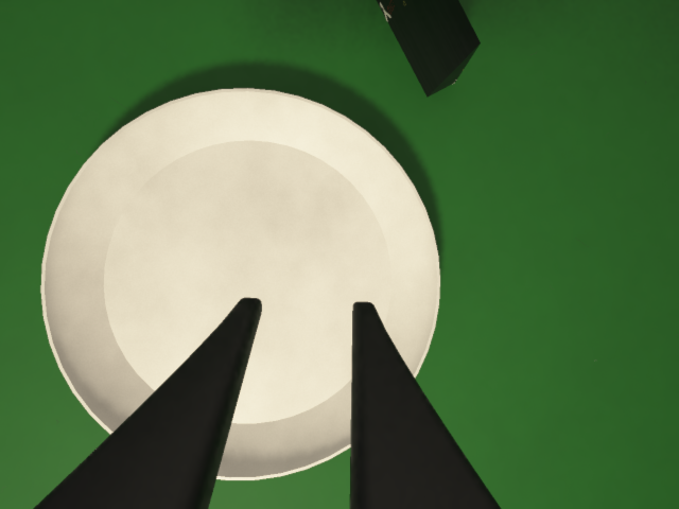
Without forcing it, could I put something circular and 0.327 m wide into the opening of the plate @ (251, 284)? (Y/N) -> N
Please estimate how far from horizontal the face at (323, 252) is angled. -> 0 deg
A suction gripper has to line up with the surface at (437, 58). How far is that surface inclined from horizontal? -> 90 deg
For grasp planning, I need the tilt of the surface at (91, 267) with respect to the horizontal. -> 37 deg
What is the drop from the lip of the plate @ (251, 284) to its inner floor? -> 0.023 m
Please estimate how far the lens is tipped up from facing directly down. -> 8 deg
